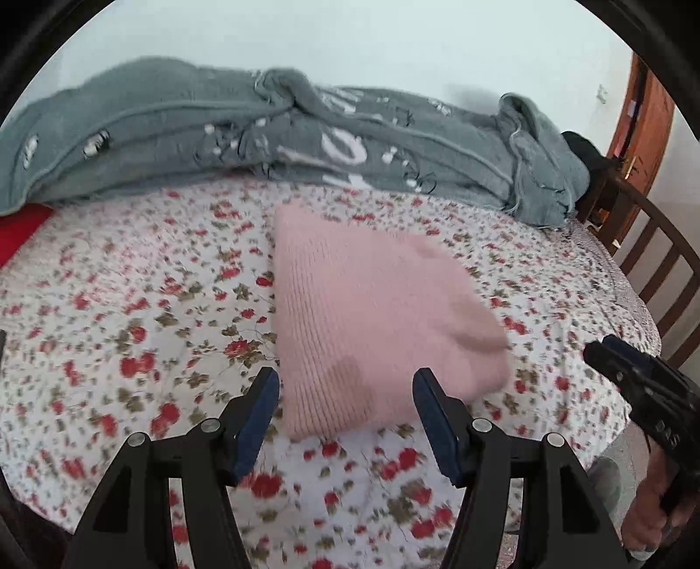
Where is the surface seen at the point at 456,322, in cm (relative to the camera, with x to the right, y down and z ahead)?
(9.2, 1.5, 21.0)

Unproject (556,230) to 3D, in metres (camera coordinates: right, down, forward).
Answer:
(0.656, -0.228, 0.623)

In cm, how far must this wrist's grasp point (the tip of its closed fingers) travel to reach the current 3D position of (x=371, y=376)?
5.1

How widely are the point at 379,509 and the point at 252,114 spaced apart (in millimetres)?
615

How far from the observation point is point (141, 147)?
331mm

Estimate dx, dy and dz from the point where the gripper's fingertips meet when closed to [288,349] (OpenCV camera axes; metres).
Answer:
(-0.044, 0.000, 0.071)

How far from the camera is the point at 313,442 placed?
0.611ft

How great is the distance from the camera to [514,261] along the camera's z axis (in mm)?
424

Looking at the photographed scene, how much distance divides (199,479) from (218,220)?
403mm

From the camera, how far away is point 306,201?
450 mm

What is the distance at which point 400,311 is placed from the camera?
213mm

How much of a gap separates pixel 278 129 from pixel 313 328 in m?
0.41

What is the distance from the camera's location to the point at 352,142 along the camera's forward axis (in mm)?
458

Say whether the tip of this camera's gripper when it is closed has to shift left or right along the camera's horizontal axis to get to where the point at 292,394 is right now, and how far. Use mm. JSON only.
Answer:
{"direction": "left", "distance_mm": 38}

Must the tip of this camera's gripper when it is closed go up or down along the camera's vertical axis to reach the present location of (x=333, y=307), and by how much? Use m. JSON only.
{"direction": "up", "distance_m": 0.033}

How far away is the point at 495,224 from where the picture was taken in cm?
53.4

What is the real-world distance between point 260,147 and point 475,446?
523 mm

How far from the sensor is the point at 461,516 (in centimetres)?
4.4

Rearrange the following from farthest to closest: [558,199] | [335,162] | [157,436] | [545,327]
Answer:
1. [558,199]
2. [335,162]
3. [545,327]
4. [157,436]

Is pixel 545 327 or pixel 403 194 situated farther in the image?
pixel 403 194

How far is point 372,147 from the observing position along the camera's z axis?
47.1 centimetres

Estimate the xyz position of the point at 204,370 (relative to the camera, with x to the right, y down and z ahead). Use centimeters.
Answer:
(-12.4, 5.9, 20.9)

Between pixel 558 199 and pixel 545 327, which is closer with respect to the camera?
pixel 545 327

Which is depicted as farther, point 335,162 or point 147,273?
point 335,162

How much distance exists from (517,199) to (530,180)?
70 mm

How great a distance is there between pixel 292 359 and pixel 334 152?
1.378 feet

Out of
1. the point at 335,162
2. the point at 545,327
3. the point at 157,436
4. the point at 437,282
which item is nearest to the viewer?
the point at 157,436
